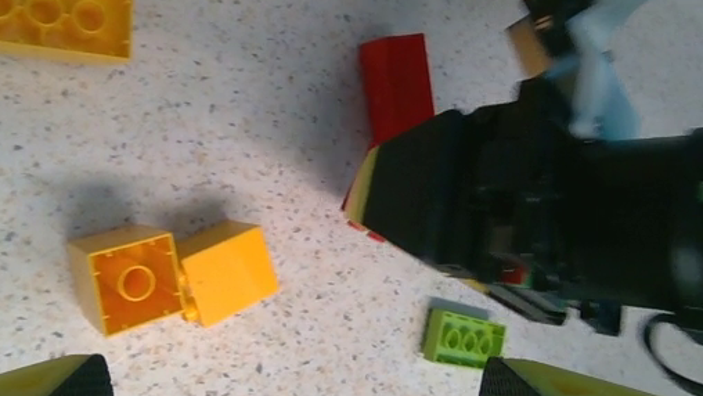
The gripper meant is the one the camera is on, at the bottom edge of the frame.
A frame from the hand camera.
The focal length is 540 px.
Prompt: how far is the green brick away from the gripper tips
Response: Close to 26.9cm.

